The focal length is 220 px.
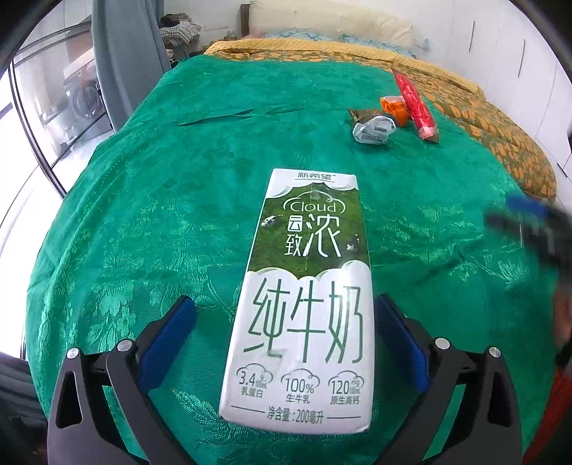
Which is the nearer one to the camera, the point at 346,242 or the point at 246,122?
the point at 346,242

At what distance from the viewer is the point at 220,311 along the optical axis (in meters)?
0.108

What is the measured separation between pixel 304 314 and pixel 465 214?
0.619 feet

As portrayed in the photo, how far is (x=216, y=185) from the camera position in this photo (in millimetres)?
166

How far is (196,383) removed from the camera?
0.085 meters

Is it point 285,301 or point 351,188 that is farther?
point 351,188

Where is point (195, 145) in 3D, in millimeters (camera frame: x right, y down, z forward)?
(-96, -101, 205)

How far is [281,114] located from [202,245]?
0.670 ft

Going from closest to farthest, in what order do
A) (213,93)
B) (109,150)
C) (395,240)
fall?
(395,240)
(109,150)
(213,93)

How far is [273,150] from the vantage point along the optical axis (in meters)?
0.195

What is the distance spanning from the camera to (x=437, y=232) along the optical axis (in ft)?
0.457

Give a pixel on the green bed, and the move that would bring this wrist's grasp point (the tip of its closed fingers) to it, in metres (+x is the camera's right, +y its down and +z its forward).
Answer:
(172, 172), offset (-0.106, -0.098, 0.049)

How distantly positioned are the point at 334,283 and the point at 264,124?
0.218 metres

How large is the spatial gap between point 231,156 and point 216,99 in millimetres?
194

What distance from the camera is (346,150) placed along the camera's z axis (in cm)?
20.0

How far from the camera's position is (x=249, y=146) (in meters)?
0.201

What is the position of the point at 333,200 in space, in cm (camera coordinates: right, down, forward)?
(2.3, -1.8, 10.1)

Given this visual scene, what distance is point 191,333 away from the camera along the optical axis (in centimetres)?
10.0
